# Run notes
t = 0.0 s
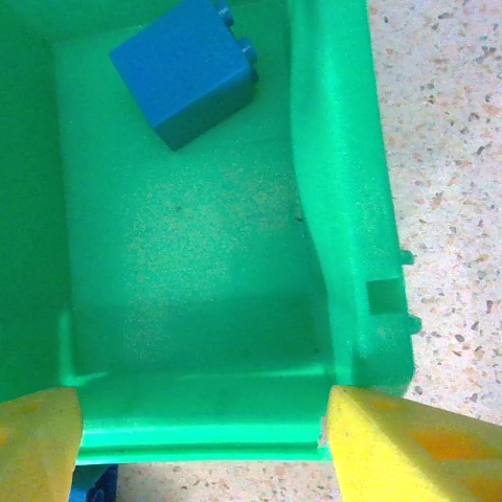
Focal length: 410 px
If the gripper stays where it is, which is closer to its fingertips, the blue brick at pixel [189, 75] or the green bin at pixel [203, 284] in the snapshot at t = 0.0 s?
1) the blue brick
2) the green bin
2
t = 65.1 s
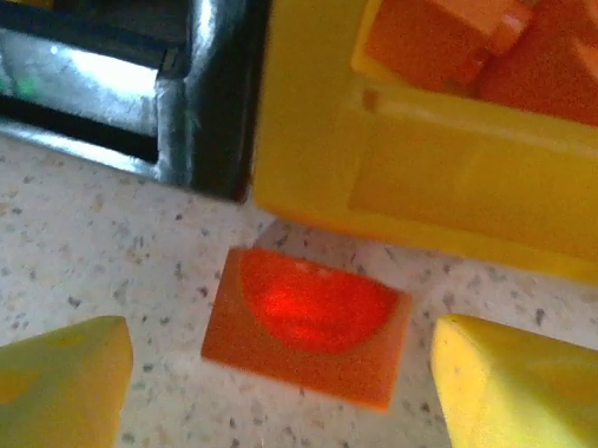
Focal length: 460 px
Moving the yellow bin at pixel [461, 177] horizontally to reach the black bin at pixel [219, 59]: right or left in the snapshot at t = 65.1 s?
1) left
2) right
1
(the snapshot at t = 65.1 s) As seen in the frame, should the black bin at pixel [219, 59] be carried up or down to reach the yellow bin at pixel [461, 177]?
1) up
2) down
2
